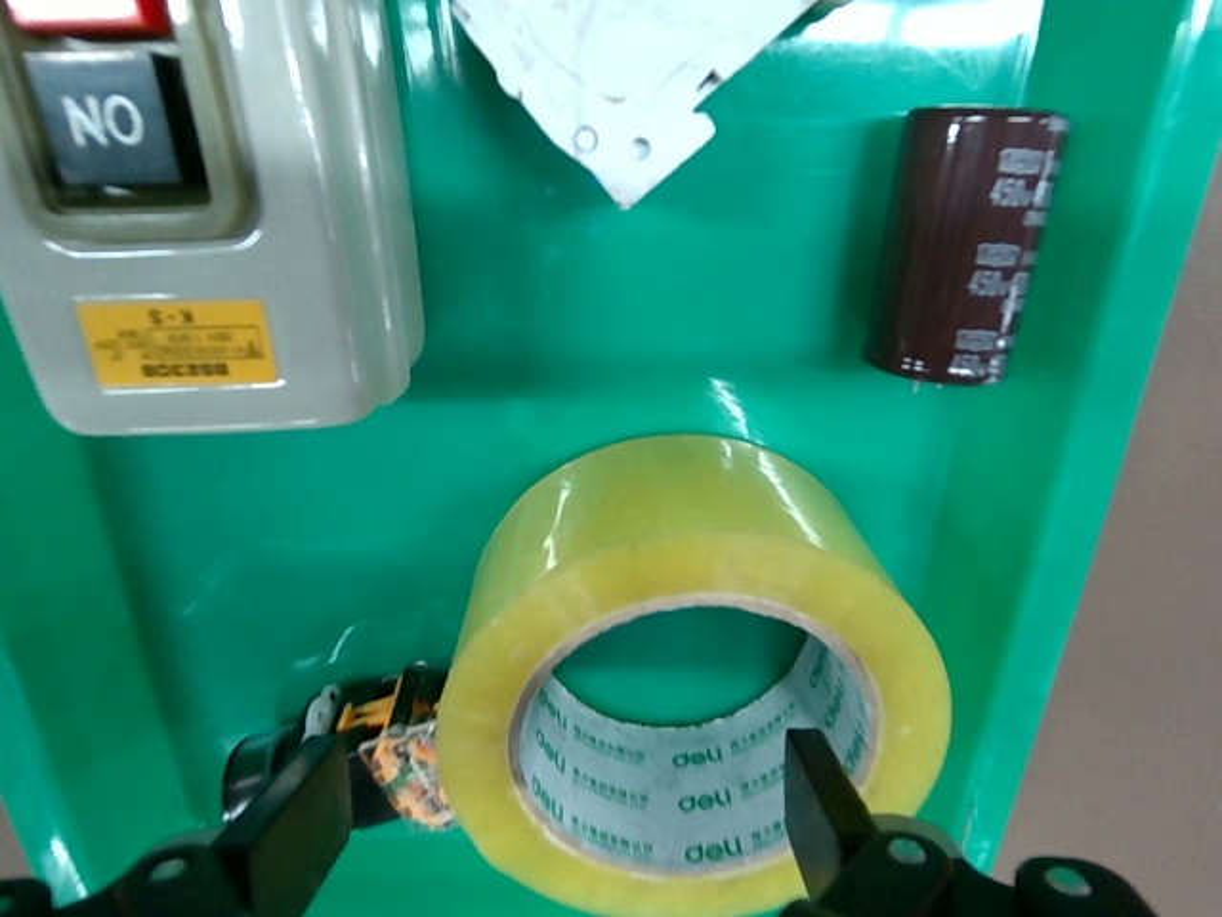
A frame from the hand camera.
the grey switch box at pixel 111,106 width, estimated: 2.1 cm
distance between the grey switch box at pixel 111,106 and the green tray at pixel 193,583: 13.0 cm
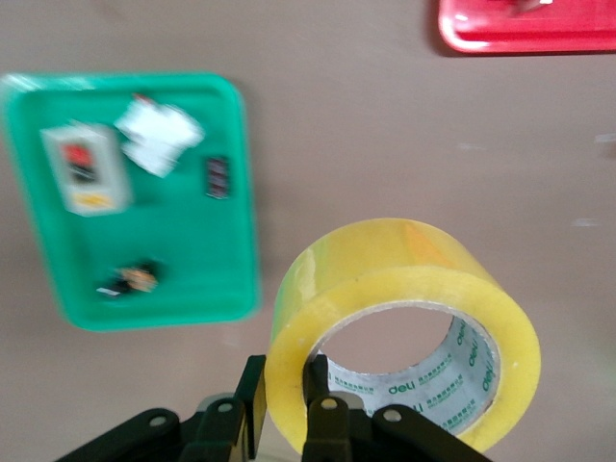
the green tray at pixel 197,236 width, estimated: 27.0 cm
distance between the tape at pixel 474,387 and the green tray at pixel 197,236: 42.3 cm
